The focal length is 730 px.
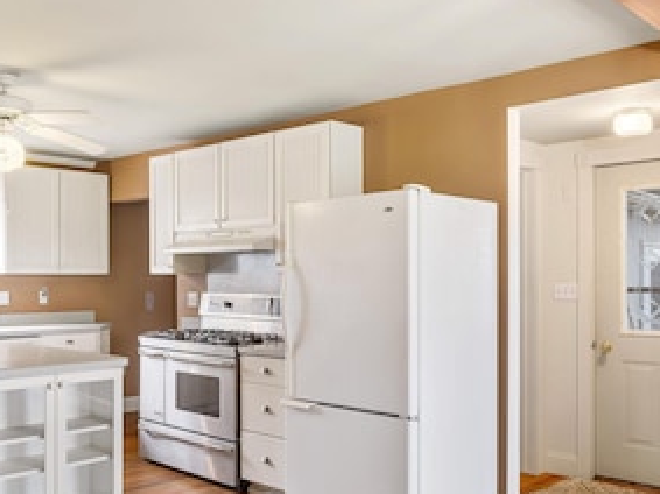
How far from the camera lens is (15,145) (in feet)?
11.0

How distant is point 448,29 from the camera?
10.6ft

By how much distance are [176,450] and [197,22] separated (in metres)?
2.83

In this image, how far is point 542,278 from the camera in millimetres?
5031

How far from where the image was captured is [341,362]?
11.7 feet

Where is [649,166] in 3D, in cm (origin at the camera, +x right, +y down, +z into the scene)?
(192, -47, 476)

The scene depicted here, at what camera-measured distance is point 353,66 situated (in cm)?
376

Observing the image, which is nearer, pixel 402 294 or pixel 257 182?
pixel 402 294

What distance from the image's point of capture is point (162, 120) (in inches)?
190

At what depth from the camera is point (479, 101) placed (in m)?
4.02

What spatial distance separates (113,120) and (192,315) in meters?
1.74

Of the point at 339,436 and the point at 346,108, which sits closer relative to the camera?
the point at 339,436

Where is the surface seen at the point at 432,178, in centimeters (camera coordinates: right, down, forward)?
(55, -37, 420)

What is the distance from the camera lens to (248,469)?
4230 millimetres

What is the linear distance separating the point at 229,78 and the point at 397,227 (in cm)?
128

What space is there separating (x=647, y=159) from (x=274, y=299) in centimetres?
248

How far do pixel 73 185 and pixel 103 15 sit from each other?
333cm

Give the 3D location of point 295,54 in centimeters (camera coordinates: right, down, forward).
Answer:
(-18, -91, 355)

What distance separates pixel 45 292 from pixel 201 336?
1940 millimetres

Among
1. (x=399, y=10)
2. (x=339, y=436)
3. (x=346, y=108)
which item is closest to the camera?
(x=399, y=10)

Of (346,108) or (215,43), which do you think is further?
(346,108)

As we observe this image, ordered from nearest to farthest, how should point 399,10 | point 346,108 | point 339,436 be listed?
point 399,10, point 339,436, point 346,108

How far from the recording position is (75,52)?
3.39 meters
